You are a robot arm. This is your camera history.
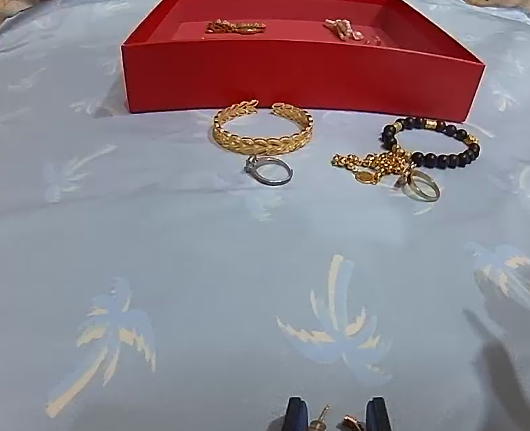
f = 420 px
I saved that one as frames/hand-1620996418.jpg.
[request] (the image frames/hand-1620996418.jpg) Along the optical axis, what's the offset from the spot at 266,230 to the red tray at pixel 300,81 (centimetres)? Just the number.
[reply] 7.9
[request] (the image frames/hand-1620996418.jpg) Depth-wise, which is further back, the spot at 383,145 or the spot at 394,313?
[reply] spot at 383,145
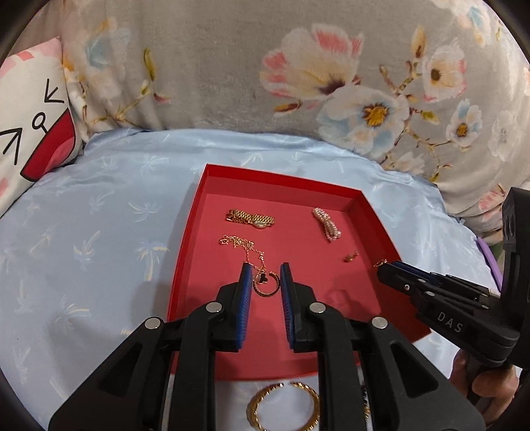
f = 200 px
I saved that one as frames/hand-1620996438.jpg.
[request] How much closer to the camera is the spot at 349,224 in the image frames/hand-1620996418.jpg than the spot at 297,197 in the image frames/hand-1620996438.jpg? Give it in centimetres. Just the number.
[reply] 11.3
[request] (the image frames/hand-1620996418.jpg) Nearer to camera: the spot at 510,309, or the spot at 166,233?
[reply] spot at 510,309
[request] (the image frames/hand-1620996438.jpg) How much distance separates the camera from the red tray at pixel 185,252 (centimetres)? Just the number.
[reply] 16.6
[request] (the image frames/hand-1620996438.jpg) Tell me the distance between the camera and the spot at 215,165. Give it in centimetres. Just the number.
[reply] 25.8
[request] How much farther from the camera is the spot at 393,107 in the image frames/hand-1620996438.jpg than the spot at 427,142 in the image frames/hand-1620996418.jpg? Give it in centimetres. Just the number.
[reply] 8.4
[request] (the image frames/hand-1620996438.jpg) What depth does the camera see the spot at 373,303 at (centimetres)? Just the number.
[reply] 20.7
